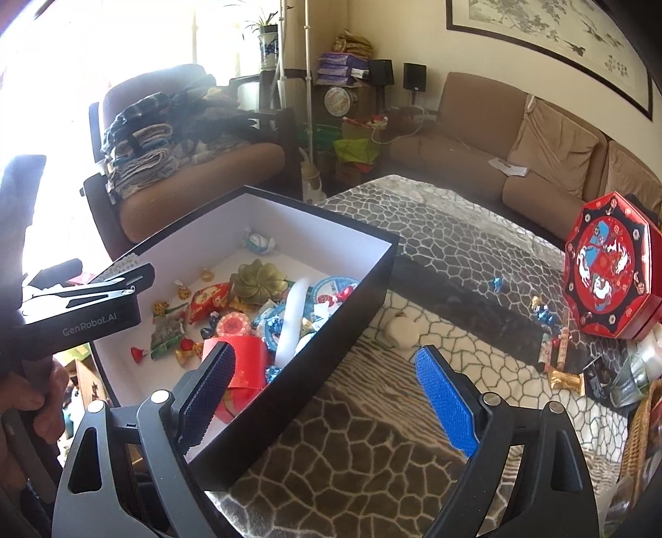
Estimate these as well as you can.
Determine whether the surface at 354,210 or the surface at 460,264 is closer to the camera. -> the surface at 460,264
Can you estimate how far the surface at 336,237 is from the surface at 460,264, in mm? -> 258 mm
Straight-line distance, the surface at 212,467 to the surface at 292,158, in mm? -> 1104 mm
